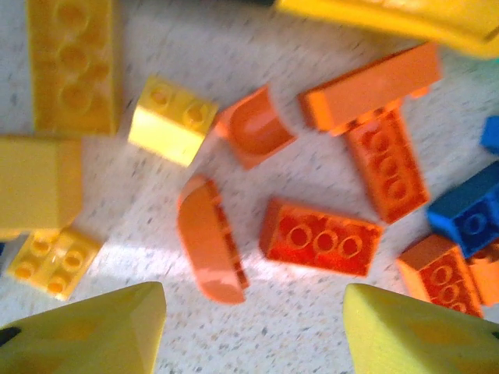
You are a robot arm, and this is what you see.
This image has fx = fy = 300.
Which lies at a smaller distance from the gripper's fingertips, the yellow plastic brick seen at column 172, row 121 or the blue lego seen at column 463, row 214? The yellow plastic brick.
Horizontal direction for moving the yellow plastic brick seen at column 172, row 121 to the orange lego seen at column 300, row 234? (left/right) Right.
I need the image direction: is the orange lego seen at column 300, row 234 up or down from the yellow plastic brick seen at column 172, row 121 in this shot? Down.
